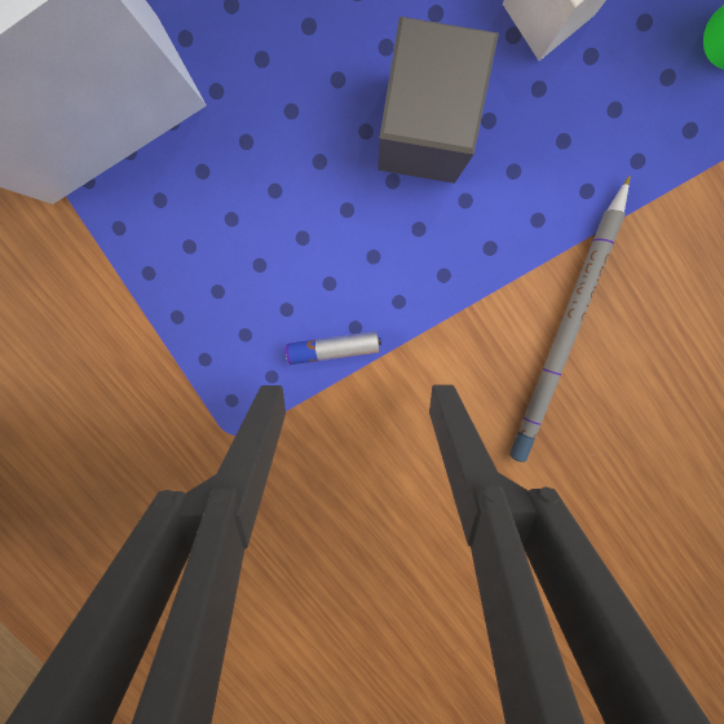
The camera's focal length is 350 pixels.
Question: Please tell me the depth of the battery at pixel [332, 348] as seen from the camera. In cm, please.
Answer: 16.2

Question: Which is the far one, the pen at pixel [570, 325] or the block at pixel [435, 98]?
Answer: pen

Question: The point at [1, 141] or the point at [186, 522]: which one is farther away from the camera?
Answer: point at [1, 141]

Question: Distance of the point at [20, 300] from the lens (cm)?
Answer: 17.4

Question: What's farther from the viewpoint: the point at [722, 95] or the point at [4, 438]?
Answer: point at [4, 438]

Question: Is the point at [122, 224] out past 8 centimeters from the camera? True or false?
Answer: True

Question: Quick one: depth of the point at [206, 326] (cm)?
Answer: 17.3

